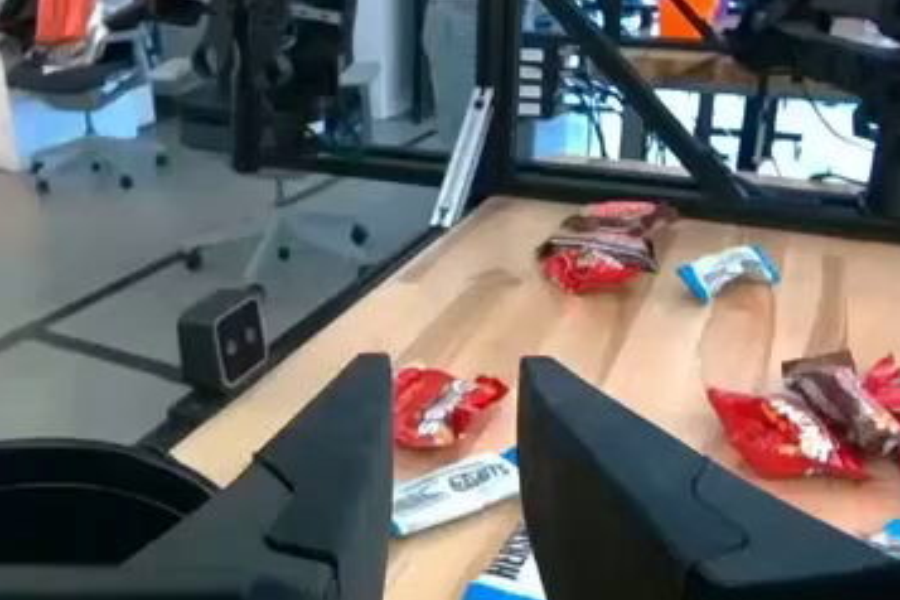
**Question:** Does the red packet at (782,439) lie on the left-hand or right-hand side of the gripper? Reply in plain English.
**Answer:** Measured against the claw, the red packet at (782,439) lies right.

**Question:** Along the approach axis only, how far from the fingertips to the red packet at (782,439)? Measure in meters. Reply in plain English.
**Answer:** To be level with the red packet at (782,439), the gripper must still advance 0.241 meters.

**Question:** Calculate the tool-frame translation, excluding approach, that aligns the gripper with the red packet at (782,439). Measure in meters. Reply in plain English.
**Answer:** The in-plane displacement from the gripper axis to the red packet at (782,439) amounts to 0.175 meters right and 0.161 meters down.

